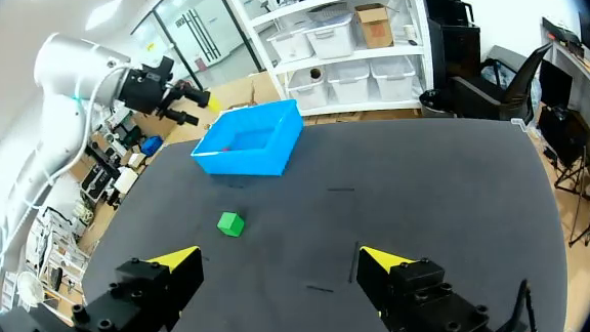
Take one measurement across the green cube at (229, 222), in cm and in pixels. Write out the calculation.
True size ≈ 4.4 cm
Edges: (220, 218), (243, 230)
Size in the image = √((243 − 220)² + (230 − 218)²) = 26 px
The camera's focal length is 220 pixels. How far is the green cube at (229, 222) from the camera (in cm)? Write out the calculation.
Distance = focal length × true size / size in the image = 220 × 4.4 / 26 = 37.2 cm
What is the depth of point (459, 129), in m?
0.31
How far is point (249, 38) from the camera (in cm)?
296.4
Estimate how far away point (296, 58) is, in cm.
137.7
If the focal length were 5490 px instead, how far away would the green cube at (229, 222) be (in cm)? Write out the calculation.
Distance = focal length × true size / size in the image = 5490 × 4.4 / 26 = 929.1 cm
